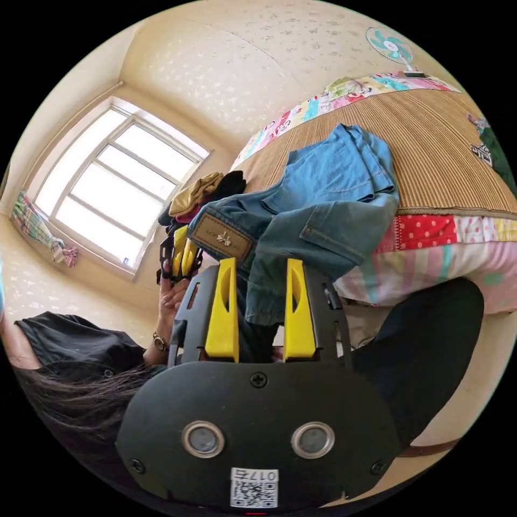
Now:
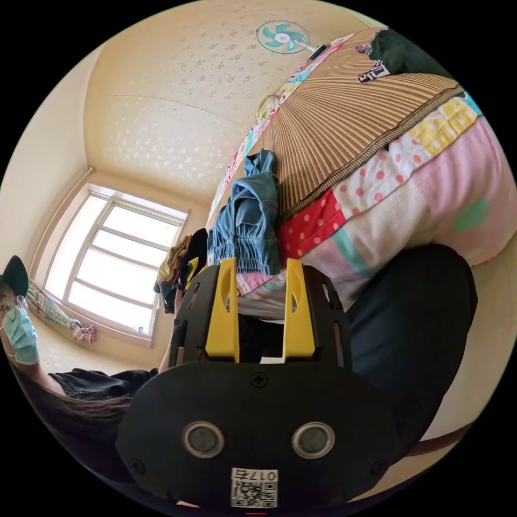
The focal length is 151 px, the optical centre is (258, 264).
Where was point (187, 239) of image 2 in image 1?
[217, 176]
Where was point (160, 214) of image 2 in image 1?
[179, 145]
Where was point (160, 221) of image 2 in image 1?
[177, 152]
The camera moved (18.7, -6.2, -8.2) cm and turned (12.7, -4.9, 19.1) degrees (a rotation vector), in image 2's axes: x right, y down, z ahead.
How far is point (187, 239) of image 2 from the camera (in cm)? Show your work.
Same point in image 1: (217, 176)
Lens distortion: too large to triangulate
Depth ≈ 90.8 cm
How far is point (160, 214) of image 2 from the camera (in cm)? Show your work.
Same point in image 1: (179, 145)
Lens distortion: too large to triangulate
Depth ≈ 209.8 cm
